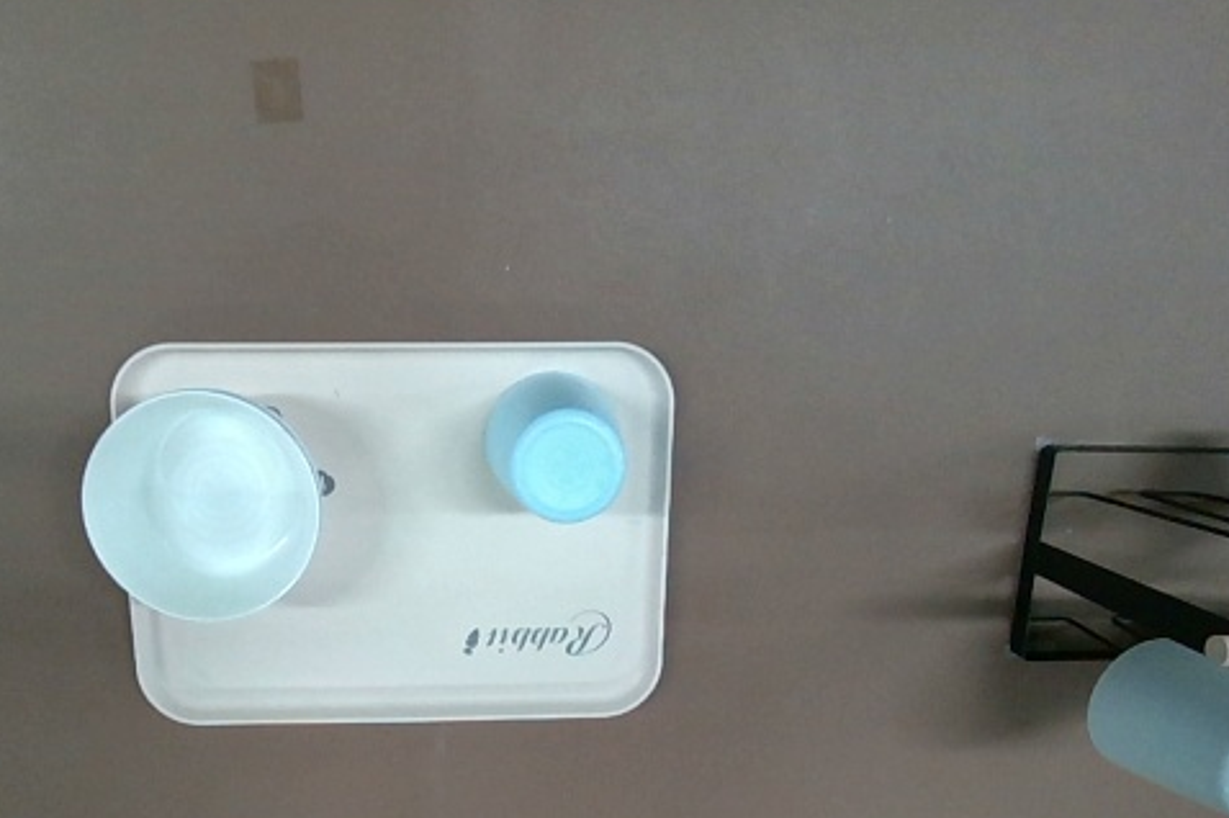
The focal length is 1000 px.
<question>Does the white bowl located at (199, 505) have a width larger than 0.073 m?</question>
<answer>Yes</answer>
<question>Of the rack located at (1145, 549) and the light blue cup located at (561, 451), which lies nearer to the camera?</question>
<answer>The light blue cup</answer>
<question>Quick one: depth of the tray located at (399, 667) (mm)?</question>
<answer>589 mm</answer>
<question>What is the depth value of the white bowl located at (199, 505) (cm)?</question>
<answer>54.1 cm</answer>
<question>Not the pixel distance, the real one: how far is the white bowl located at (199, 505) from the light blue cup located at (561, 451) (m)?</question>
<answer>0.205 m</answer>
